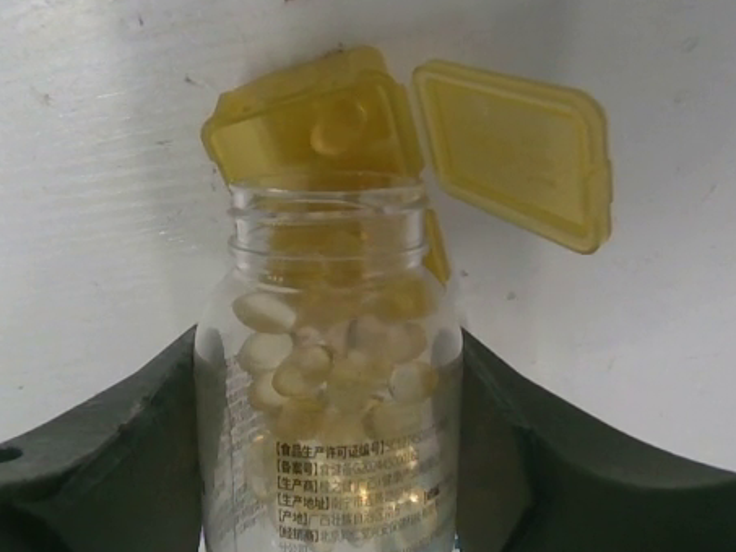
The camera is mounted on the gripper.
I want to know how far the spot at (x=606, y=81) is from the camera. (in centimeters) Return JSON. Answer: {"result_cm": 14.2}
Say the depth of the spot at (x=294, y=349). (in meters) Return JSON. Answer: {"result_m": 0.106}
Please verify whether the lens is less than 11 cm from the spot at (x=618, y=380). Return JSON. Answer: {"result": false}
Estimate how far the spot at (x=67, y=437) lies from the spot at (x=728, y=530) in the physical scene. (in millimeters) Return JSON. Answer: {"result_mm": 72}
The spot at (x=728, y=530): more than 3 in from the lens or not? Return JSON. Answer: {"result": false}
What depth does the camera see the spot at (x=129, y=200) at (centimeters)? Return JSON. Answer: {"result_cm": 15.4}
